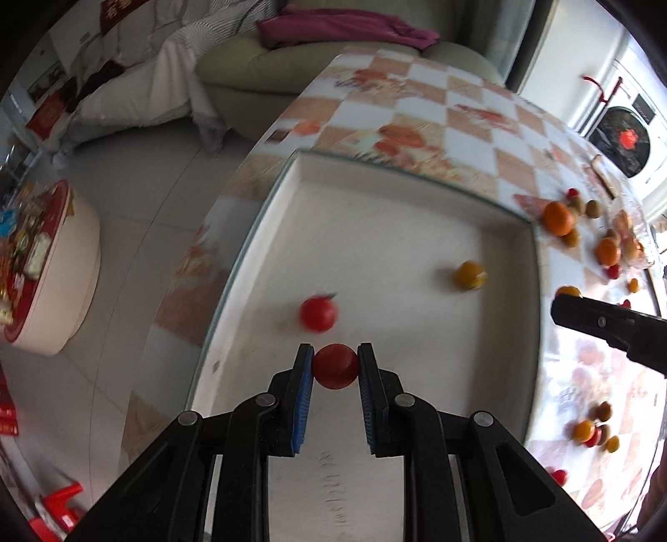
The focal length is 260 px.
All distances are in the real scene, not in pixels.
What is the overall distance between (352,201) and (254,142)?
3.494 feet

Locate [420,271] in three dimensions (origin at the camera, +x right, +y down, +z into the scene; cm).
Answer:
(6.2, -1.0, 18.1)

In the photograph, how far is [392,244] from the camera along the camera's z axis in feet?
0.620

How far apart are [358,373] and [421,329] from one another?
0.244ft

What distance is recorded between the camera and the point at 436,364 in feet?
0.517

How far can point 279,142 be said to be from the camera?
0.234 metres

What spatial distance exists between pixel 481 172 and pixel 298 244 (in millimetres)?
209

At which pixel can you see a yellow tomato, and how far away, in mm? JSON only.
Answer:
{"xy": [470, 275], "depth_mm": 164}

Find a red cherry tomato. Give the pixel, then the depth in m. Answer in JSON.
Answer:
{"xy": [336, 367], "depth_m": 0.108}

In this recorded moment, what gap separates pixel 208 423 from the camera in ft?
0.230

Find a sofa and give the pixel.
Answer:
(250, 54)

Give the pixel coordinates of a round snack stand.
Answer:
(46, 267)

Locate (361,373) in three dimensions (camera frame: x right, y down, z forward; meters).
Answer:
(0.010, 0.036, 0.100)

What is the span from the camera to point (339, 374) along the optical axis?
0.351 feet

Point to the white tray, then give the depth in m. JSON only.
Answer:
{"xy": [417, 179], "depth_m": 0.179}

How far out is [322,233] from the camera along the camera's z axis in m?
0.192

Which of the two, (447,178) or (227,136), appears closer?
(447,178)

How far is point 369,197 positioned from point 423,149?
0.326 ft

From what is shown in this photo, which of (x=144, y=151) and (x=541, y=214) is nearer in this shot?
(x=541, y=214)

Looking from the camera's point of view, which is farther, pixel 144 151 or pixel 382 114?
pixel 144 151

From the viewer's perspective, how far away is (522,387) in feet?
0.436

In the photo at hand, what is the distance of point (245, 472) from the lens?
1.87 inches
